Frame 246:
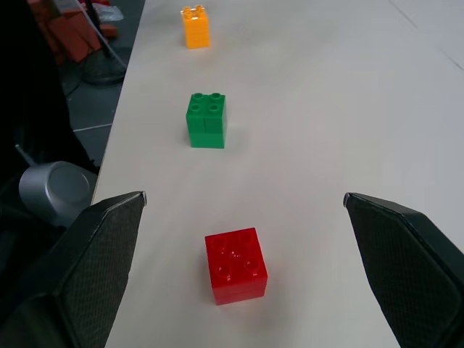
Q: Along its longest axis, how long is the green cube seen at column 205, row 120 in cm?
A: 4.6 cm
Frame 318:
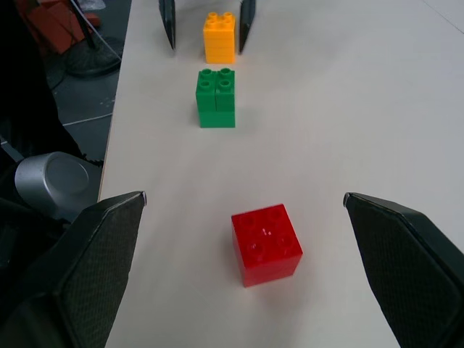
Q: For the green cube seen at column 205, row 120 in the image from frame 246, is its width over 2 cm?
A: yes
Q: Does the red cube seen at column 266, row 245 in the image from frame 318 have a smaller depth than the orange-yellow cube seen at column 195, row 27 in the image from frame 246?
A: yes
